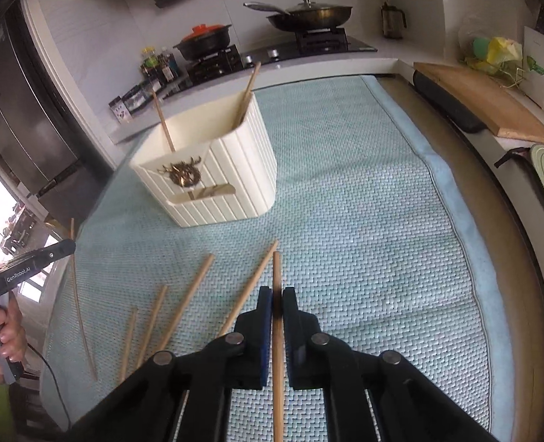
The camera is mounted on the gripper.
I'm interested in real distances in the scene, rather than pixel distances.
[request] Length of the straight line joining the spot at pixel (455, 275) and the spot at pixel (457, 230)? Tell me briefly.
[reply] 6.1 cm or so.
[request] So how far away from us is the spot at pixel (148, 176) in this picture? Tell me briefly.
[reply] Somewhere near 24.5 cm.
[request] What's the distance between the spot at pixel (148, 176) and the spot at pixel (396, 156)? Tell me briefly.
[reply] Around 35.5 cm.
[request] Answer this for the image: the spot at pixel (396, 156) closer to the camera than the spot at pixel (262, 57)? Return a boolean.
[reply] true
